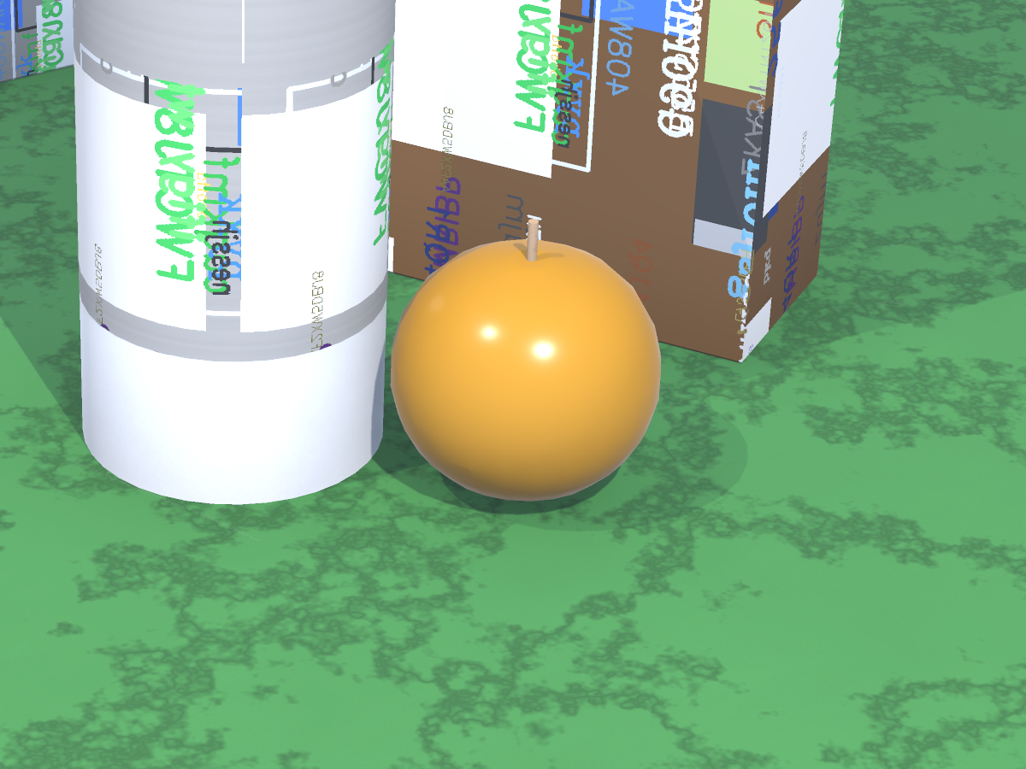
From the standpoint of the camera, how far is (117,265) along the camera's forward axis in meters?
0.806

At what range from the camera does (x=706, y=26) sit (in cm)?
85.9

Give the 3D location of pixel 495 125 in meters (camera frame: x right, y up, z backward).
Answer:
(-0.005, 0.069, -0.900)

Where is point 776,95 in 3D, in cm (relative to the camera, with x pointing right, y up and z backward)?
(6.8, 7.4, -86.9)

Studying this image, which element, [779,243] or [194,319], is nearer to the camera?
[194,319]

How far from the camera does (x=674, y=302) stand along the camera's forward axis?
900 millimetres

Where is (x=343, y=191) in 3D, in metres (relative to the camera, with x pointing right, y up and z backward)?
(-0.040, 0.045, -0.798)

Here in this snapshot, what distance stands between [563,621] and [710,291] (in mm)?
137

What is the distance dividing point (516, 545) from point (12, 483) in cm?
12.5

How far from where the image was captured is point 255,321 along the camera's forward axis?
803 mm

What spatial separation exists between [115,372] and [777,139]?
0.185 metres

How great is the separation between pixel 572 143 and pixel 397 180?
5.6 centimetres

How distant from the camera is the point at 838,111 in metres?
1.041

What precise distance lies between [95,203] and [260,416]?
64 mm

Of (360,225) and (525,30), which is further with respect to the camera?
(525,30)

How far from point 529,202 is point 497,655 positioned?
17.1cm

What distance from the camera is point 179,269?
0.797m

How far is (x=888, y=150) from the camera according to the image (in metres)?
1.018

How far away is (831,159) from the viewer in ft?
3.319

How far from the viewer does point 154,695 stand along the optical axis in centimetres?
75.6
